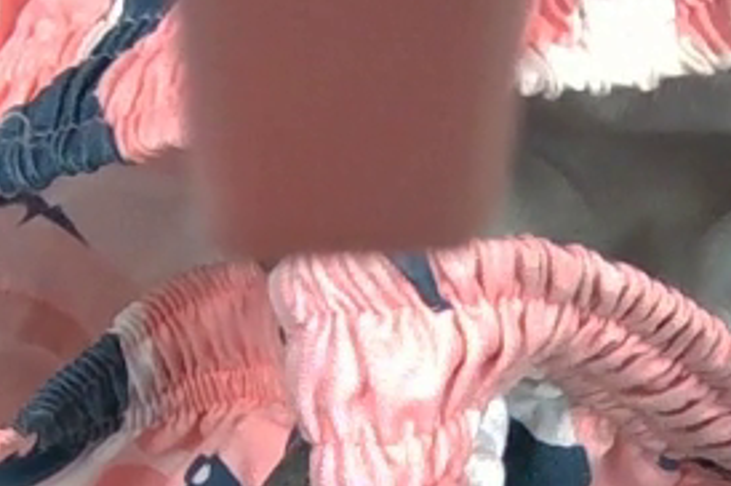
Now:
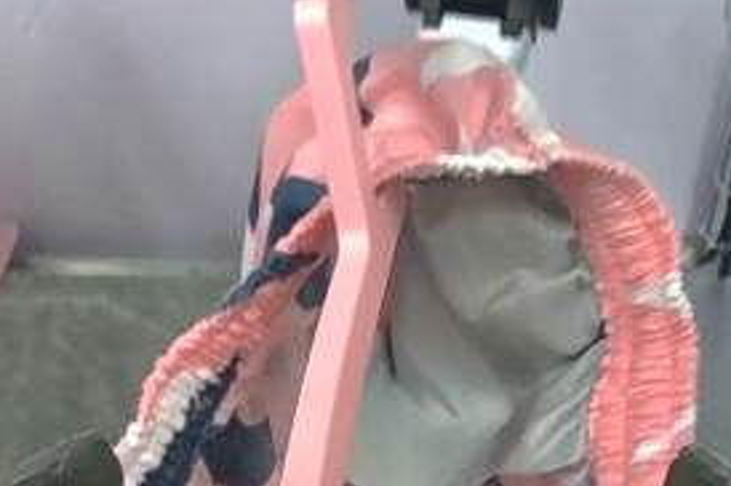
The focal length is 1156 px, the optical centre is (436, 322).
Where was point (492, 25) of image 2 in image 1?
out of view
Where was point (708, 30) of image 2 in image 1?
out of view
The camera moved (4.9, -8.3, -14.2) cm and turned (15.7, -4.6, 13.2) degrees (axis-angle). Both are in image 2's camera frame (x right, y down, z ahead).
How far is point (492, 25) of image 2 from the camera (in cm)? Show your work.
Match in image 1: out of view, so can't triangulate
Estimated depth: about 65.5 cm
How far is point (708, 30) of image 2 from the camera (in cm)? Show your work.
Match in image 1: out of view, so can't triangulate
Estimated depth: about 88.1 cm
